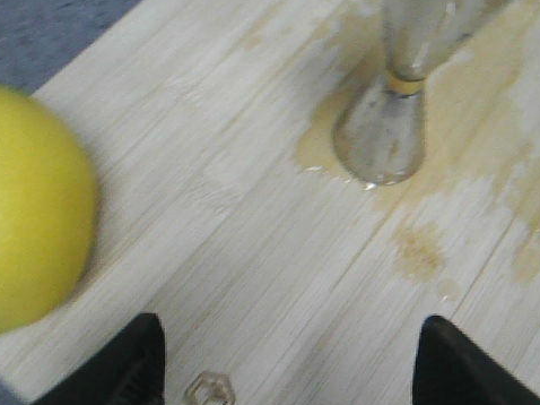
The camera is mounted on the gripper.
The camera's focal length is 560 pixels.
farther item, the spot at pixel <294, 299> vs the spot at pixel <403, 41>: spot at pixel <294, 299>
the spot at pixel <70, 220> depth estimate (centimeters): 17.6
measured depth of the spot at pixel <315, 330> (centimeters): 20.7
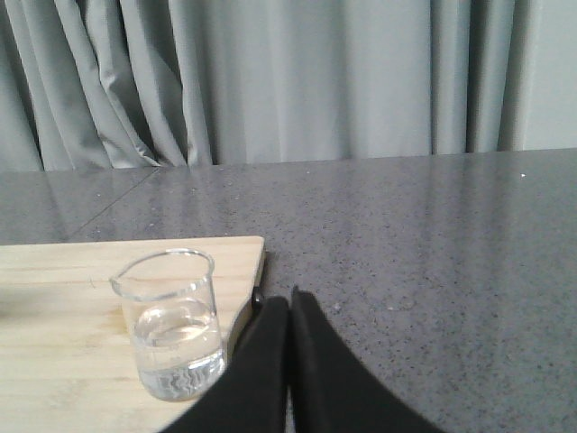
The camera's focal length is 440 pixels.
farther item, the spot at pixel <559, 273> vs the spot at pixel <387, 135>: spot at pixel <387, 135>
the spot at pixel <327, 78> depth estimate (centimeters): 65.7
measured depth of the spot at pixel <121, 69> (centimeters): 65.6
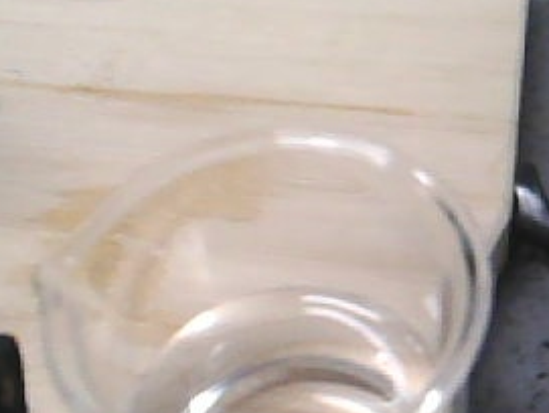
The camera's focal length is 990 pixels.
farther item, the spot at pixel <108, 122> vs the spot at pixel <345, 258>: spot at pixel <108, 122>
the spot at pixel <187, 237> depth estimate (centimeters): 19.4
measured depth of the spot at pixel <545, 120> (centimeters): 24.1
